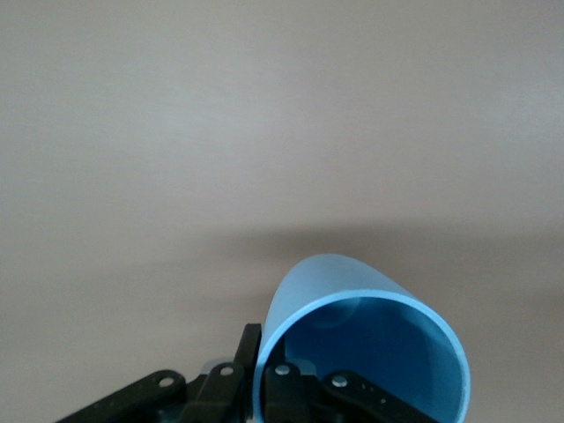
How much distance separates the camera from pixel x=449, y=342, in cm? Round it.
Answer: 13 cm.
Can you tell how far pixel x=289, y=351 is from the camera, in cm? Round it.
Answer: 21 cm.
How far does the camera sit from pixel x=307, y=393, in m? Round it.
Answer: 0.11 m.
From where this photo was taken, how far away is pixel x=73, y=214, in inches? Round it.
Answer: 13 in.
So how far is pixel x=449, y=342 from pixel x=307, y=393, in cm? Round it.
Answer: 6 cm.
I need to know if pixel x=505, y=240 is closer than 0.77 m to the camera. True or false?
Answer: True.
